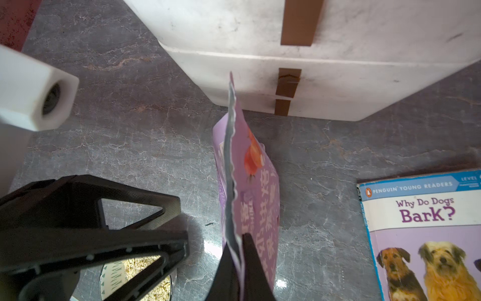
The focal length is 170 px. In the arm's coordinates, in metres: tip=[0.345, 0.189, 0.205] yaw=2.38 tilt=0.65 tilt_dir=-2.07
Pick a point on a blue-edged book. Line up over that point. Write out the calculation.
Blue-edged book: at (427, 235)
Spot straight below the gripper: (260, 199)
Error right in the image ≈ 0.222 m
Error up in the image ≈ -0.037 m
Image right, in the arm's axes = (cos(yaw), sin(yaw)) = (cos(2.38), sin(2.38)) = (-0.724, 0.690)
Image up, in the arm's axes = (-sin(yaw), cos(yaw)) = (-0.690, -0.724)
Move = error right × image right + error up × image up = 0.222 × (-0.724, 0.690) + (-0.037) × (-0.690, -0.724) = (-0.135, 0.180) m
New position = tip + move = (0.345, 0.189) + (-0.135, 0.180) = (0.210, 0.369) m
Distance to move = √((-0.135)² + 0.180²) = 0.225 m
Lined up before the move (within 0.02 m)? 0.225 ≥ 0.02, so no
